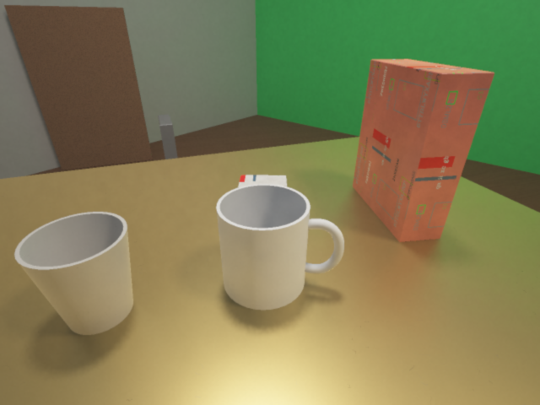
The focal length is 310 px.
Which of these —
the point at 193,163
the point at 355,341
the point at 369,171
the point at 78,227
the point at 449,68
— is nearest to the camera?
the point at 355,341

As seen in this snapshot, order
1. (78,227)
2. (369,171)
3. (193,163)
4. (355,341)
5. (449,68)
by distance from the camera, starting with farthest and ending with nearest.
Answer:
(193,163) > (369,171) > (449,68) > (78,227) > (355,341)

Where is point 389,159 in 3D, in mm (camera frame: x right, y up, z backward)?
(161, 57, -416)

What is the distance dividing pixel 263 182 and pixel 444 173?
0.963 ft

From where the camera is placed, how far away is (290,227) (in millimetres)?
268

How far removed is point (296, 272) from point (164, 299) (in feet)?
0.457

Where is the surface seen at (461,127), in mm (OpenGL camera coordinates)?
(209, 81, -337)

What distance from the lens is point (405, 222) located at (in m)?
0.390

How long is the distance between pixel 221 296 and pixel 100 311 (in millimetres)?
110

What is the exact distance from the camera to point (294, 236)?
0.906 feet

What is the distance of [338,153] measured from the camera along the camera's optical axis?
70.0 centimetres

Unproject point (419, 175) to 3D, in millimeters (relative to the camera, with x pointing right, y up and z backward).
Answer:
(174, 32, -359)

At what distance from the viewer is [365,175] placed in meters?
0.491

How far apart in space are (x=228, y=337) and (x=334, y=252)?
12.8cm

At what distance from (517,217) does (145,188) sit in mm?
594

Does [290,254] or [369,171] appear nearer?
[290,254]

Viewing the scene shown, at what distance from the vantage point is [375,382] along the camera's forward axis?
244mm

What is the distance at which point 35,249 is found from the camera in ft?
0.877

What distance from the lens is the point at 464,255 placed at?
38.2cm

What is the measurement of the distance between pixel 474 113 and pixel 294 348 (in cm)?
30.4

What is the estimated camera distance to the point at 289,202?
0.335 meters
